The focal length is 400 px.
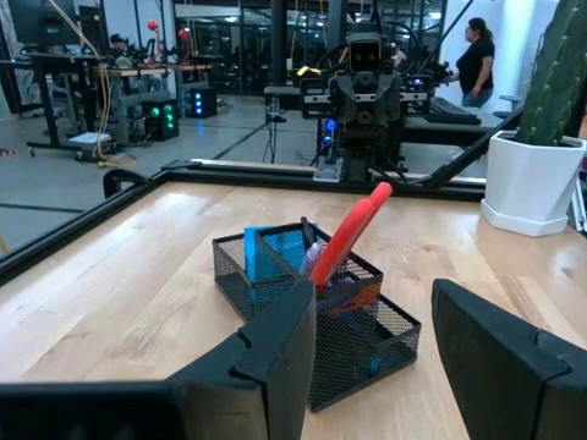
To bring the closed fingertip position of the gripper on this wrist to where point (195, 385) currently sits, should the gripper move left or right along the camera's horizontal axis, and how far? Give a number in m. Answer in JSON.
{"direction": "left", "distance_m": 0.031}

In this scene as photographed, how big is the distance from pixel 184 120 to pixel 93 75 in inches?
54.36

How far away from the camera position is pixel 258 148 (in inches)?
181.32

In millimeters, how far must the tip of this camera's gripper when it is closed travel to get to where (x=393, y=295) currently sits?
332

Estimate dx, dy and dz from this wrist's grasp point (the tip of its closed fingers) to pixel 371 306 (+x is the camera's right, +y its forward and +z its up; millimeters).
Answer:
(33, 167, -41)

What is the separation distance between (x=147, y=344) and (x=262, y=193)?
16.25 inches

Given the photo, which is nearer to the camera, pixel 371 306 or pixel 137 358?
pixel 371 306

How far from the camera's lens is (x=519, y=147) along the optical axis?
0.533 m

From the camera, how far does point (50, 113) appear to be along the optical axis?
164.04 inches

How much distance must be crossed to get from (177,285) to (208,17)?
17.521 feet

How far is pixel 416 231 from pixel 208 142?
461.5cm

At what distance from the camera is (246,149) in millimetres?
4531

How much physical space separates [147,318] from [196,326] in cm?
5.0

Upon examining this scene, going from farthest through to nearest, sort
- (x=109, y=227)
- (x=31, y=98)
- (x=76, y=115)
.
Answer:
1. (x=31, y=98)
2. (x=76, y=115)
3. (x=109, y=227)

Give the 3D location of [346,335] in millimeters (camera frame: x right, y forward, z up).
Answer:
(37, 272, -80)

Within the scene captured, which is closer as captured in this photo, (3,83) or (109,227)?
(109,227)

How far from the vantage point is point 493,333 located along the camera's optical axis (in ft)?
0.228

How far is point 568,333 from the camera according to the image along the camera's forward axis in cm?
35.3

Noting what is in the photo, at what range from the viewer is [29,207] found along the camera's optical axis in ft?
9.670

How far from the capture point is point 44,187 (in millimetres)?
3343

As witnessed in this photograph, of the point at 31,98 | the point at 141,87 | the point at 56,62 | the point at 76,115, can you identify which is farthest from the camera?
the point at 31,98

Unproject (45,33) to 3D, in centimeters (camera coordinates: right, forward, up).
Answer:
(-224.2, 385.1, 170.1)

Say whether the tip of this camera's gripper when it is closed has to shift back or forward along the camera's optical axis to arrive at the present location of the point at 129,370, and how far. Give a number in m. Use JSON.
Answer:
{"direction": "forward", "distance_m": 0.213}

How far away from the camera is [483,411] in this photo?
0.241 feet

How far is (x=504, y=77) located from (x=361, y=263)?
546.3cm

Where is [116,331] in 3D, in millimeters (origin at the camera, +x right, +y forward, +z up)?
(-155, 366, -99)
